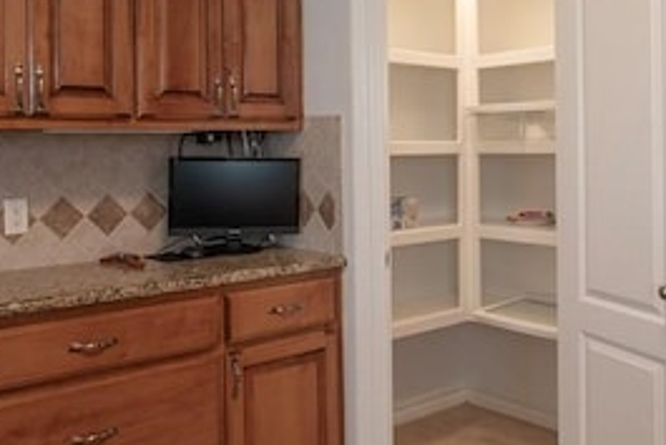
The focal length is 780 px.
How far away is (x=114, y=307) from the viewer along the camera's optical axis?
2294 millimetres

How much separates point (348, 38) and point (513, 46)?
1.31m

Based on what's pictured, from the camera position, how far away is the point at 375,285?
9.04 feet

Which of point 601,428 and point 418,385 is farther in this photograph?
point 418,385

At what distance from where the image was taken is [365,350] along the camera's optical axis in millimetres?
2792

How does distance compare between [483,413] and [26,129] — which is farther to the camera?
[483,413]

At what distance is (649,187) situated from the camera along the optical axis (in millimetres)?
2114

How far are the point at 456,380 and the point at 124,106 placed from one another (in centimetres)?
231

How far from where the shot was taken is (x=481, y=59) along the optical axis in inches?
139

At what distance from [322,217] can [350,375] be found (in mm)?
572

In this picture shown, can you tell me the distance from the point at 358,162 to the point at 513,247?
1.40 meters

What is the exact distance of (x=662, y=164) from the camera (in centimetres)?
207

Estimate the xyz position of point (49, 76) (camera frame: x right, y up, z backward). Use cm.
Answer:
(-85, 45, -238)

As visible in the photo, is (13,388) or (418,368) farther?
(418,368)

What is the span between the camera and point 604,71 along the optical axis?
224cm

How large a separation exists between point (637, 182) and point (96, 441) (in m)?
1.68

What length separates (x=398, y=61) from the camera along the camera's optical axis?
3.32 metres

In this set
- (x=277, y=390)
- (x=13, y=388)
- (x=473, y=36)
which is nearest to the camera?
(x=13, y=388)

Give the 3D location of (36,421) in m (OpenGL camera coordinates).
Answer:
(-0.78, -0.51, -2.19)

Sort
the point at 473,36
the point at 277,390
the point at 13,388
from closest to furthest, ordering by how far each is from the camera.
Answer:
the point at 13,388 → the point at 277,390 → the point at 473,36

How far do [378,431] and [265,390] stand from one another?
458 mm

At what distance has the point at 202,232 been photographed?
9.73ft

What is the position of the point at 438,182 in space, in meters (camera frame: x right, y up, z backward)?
(0.54, 0.21, -3.87)
